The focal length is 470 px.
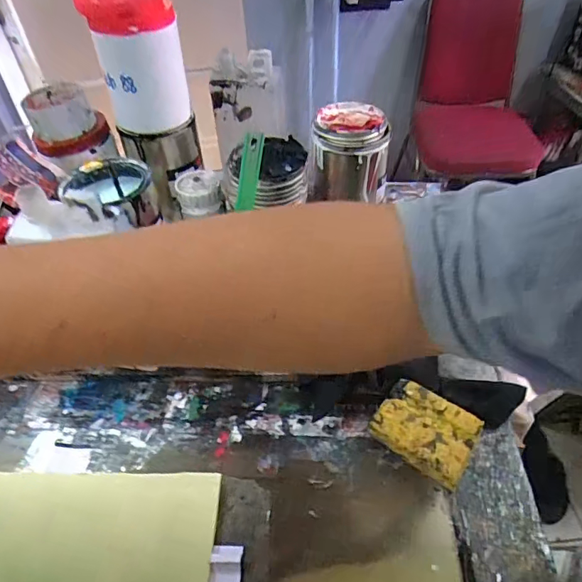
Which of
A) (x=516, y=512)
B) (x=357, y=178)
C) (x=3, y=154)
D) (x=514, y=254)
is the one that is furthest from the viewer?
(x=357, y=178)

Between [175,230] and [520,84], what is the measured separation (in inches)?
85.01

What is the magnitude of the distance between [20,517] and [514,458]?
0.474 meters

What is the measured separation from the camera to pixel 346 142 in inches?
24.77

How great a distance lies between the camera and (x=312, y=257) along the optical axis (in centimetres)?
23.7

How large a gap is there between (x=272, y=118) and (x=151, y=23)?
0.674ft

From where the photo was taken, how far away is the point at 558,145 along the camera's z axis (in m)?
1.916

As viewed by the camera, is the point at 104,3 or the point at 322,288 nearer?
the point at 322,288

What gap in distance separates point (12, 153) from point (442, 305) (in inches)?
21.80

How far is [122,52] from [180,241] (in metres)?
0.478

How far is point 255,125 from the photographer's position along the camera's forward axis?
2.226 ft

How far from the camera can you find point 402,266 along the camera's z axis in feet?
0.784

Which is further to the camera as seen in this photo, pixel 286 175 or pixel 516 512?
pixel 286 175

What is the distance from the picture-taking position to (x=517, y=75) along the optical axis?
6.255 ft

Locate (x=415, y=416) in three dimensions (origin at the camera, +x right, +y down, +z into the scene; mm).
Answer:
(125, 127, 472)

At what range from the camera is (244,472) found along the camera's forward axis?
470 mm

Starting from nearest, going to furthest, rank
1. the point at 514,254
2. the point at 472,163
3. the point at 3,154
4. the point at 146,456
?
the point at 514,254 → the point at 146,456 → the point at 3,154 → the point at 472,163

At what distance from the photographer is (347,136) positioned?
635mm

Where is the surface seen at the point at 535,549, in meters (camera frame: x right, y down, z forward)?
(0.213, 0.226, 0.408)

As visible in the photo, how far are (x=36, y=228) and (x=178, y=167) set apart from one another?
30.7 cm

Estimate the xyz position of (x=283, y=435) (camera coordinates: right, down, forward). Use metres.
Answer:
(-0.008, 0.154, 0.496)

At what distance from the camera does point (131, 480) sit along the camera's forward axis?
0.460 meters
